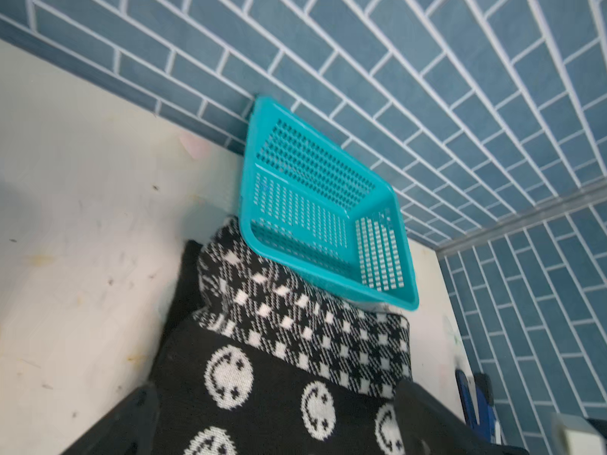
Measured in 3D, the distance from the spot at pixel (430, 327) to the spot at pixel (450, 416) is 69.9 centimeters.
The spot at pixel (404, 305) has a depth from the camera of 44.2 centimeters.
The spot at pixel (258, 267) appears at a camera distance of 31.9 centimeters.
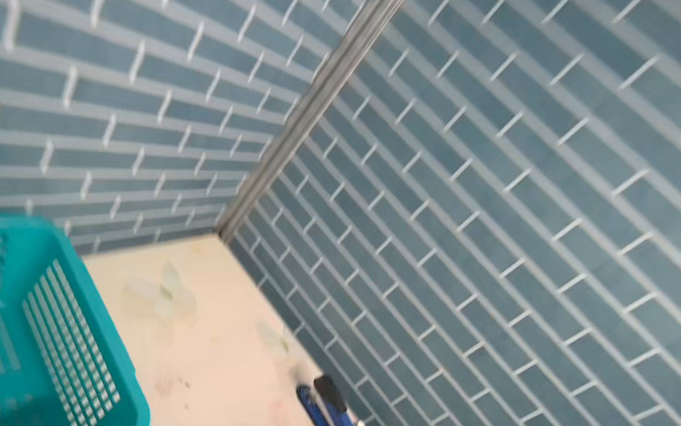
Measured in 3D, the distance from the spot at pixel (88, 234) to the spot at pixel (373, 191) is 46.8 centimeters.
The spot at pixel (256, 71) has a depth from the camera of 57.0 centimeters.
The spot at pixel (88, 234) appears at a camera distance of 51.0 centimeters.
